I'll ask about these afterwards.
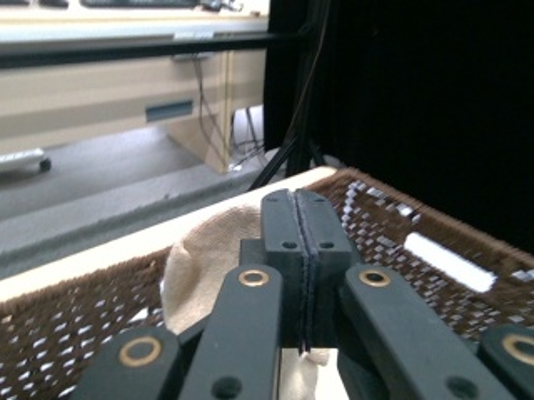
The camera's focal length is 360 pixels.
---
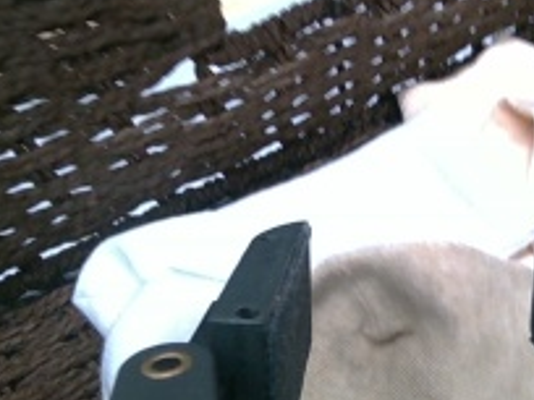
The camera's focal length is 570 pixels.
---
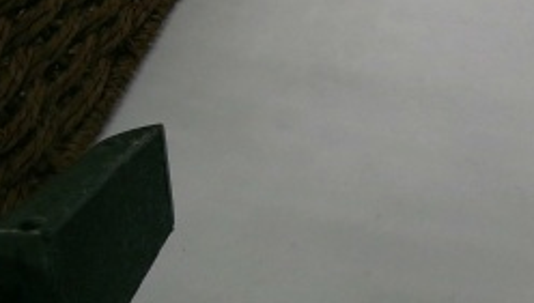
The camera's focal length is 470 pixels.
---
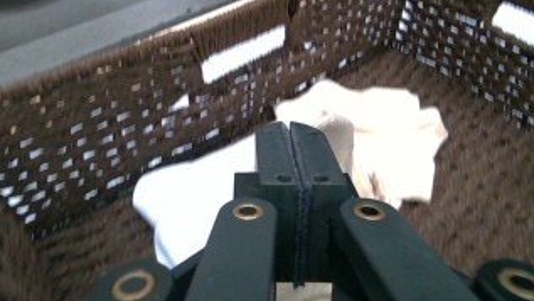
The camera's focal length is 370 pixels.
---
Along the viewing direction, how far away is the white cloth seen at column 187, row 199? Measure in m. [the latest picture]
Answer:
0.25
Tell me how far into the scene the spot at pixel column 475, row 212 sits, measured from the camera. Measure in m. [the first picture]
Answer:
1.28
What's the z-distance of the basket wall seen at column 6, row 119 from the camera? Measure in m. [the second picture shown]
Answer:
0.17
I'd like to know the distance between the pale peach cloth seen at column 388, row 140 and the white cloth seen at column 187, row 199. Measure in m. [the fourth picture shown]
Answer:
0.16
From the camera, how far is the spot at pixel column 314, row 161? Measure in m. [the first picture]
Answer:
1.55
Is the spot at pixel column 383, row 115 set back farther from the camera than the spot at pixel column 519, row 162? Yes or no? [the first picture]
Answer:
yes
